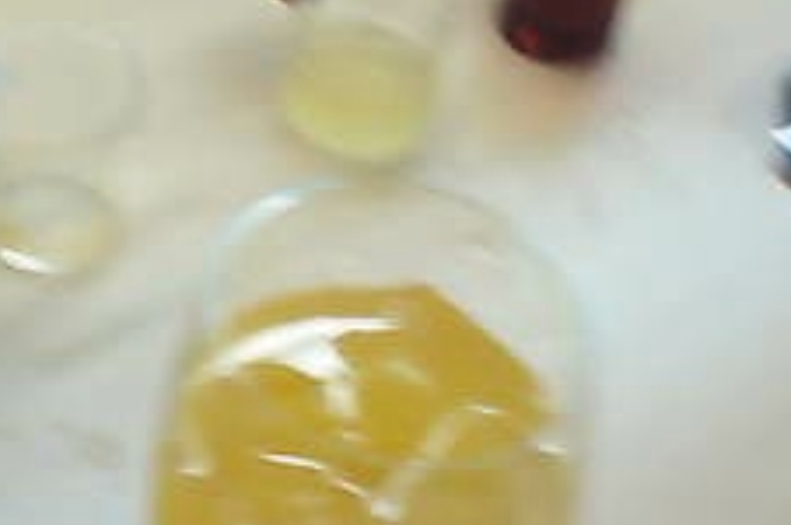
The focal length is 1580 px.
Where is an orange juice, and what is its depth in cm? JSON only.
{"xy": [362, 495], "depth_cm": 26.3}
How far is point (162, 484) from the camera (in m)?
0.284
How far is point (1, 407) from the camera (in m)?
0.492
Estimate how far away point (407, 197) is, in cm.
57.8
